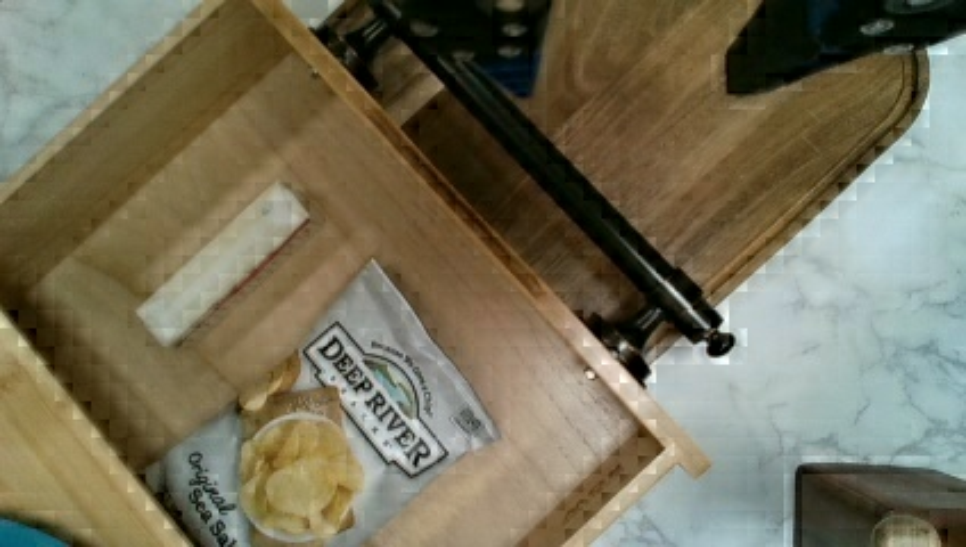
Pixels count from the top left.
the small pale block real width (mm): 31
the handle vs the dark wooden tray closest: handle
the small pale block major axis length (mm): 118
